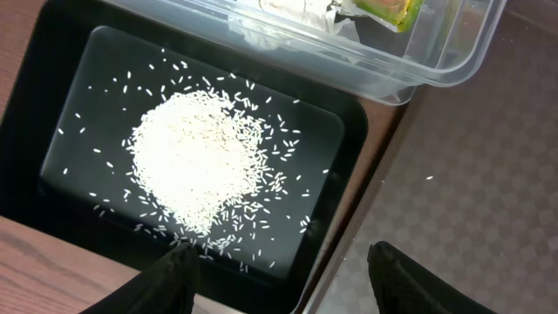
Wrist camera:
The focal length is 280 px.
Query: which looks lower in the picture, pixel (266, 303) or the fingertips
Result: In the picture, pixel (266, 303) appears lower than the fingertips.
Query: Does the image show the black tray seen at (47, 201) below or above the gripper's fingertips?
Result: The black tray seen at (47, 201) appears above the gripper's fingertips in the image.
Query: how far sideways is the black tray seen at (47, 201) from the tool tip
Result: The lateral move that lines the hand up with the black tray seen at (47, 201) is 21.7 cm left.
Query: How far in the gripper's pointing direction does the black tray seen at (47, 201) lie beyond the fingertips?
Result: Moving straight along its axis, the tool tip reaches the level of the black tray seen at (47, 201) after 14.5 cm.
